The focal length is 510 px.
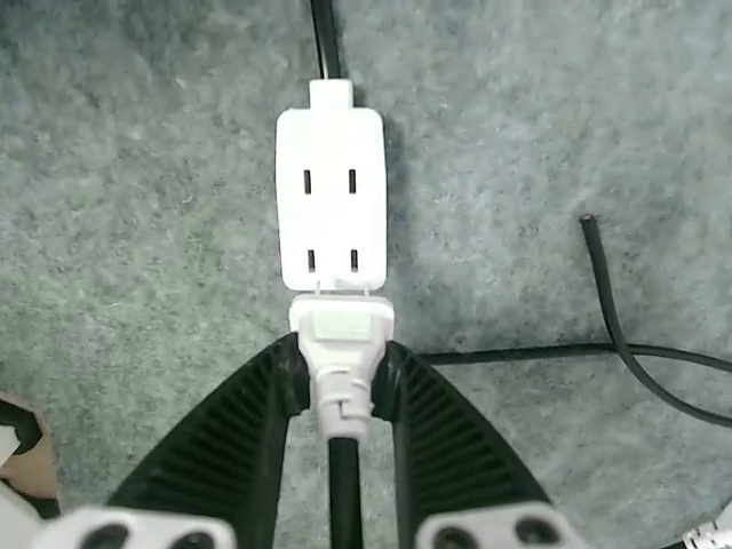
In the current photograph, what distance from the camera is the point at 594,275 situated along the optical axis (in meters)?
0.170

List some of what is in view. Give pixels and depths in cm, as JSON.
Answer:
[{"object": "white outlet block", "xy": [329, 195], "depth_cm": 13.8}, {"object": "white two-prong plug", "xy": [340, 332], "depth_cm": 12.3}]

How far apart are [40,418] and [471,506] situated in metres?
0.195

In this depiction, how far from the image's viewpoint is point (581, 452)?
0.207 metres

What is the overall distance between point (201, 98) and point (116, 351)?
10.0 cm

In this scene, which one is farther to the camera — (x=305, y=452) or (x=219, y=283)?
(x=305, y=452)

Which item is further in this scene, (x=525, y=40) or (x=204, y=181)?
(x=204, y=181)

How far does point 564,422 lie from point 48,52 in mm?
211

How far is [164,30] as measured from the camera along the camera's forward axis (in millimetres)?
141

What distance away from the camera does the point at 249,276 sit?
0.175m

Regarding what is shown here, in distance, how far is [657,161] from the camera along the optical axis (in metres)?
0.153

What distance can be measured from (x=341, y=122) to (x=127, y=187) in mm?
75

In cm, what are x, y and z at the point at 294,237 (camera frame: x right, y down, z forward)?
(-2.3, -1.0, 14.2)

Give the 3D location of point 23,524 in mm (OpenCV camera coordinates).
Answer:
(-133, 94, 193)

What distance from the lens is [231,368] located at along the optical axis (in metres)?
0.193

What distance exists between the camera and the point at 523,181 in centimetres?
15.7

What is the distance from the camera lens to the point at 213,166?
0.158 metres

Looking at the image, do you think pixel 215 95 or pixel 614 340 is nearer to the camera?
pixel 215 95
